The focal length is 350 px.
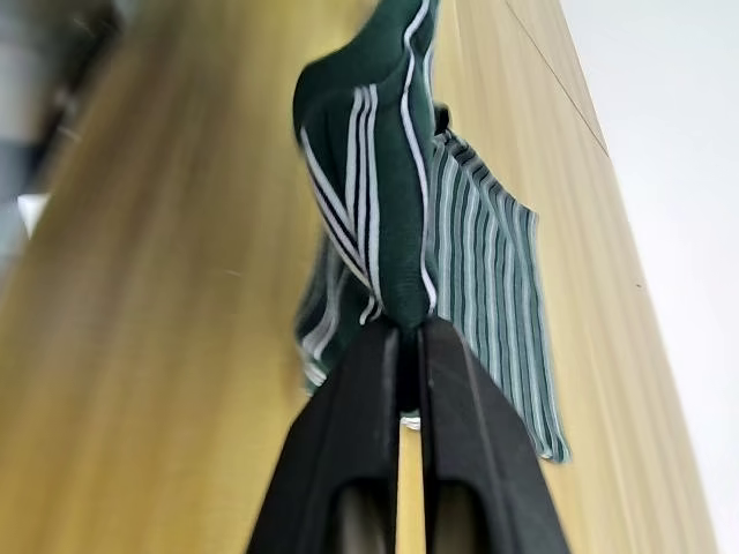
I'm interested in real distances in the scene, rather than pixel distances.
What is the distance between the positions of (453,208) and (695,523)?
23.49 inches

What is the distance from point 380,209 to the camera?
0.325 ft

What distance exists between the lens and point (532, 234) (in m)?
0.403

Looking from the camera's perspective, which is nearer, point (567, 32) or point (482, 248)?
point (482, 248)

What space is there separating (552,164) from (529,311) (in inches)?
11.22

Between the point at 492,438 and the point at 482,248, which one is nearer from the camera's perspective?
the point at 492,438

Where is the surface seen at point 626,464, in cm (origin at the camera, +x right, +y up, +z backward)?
(28.7, -19.4, -40.4)

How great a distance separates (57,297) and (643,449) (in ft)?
1.950

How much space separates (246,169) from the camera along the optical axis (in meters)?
0.211

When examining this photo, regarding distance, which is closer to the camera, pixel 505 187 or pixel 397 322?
pixel 397 322

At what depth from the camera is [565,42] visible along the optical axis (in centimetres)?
74.2

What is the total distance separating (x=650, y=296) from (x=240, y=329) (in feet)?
2.521

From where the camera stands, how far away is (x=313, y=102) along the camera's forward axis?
111 millimetres

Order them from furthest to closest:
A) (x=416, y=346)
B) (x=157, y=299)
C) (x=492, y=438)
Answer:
(x=157, y=299), (x=416, y=346), (x=492, y=438)

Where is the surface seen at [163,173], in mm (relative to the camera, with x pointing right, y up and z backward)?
(-112, 64, -183)

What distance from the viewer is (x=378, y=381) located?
6.8 cm

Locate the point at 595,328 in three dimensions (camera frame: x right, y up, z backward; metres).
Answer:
(0.280, -0.041, -0.455)

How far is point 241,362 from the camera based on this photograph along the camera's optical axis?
0.576 feet

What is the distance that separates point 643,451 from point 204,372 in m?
0.530

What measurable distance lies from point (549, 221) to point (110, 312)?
0.460 meters

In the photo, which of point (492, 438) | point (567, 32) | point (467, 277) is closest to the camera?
point (492, 438)

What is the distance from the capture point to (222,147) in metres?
0.206

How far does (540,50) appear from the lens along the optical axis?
2.046ft
